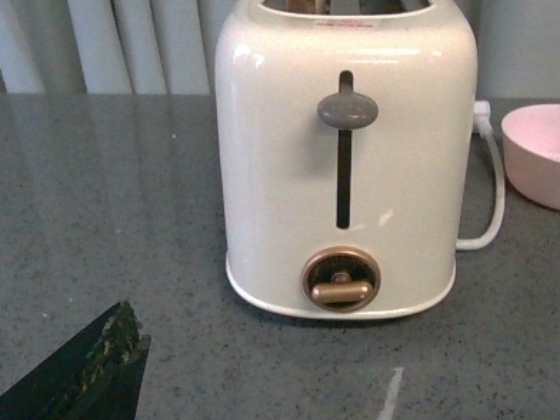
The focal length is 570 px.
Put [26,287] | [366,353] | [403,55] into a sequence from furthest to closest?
[26,287], [366,353], [403,55]

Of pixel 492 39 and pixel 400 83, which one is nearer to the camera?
pixel 400 83

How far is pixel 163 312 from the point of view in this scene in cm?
33.5

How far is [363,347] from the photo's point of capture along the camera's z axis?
12.01 inches

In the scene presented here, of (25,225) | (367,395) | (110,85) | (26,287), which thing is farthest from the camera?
(110,85)

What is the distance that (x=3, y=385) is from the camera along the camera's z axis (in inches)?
11.59

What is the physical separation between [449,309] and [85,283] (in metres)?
0.221

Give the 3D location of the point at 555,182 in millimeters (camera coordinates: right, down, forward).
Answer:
(197, -20, 395)

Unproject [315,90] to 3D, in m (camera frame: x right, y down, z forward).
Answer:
(0.015, -0.052, 0.245)

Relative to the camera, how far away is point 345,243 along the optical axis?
0.917 ft

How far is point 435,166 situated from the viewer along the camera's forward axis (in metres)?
0.263

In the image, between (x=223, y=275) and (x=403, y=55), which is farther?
(x=223, y=275)

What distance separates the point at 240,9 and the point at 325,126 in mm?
83

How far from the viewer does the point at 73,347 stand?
0.087 m

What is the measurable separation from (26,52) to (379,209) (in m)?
0.527

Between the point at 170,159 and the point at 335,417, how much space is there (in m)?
0.304

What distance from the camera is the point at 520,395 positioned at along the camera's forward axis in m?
0.272

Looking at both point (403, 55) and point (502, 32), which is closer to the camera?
point (403, 55)

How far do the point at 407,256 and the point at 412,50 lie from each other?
0.336ft

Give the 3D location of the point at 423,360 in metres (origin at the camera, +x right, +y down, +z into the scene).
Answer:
(0.075, 0.078, 0.295)

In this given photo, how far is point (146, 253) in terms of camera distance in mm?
386

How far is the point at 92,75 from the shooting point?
0.649 m

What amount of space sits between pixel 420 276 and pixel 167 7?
1.393 ft
